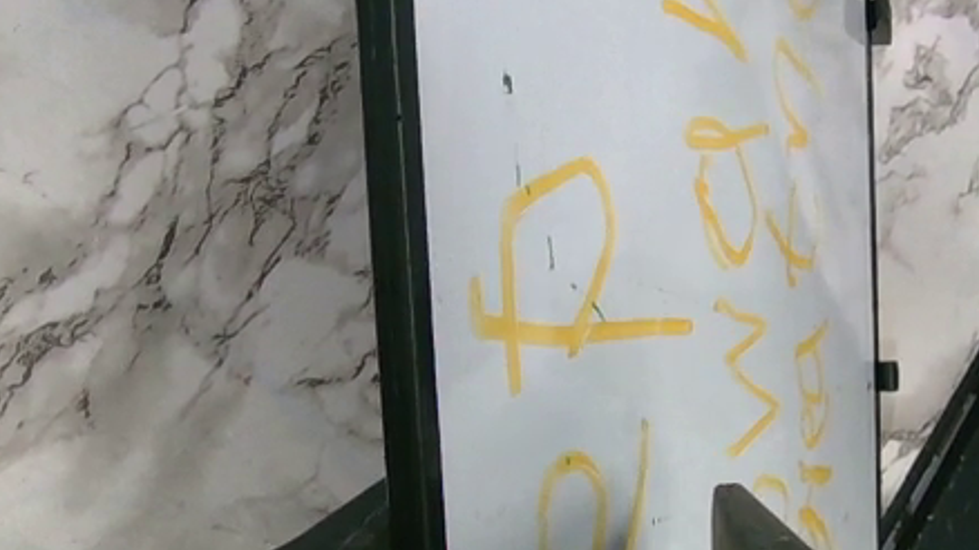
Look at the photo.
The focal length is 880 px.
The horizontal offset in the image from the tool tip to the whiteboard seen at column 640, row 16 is 1.5 cm right.
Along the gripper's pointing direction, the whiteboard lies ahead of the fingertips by 8.4 cm.
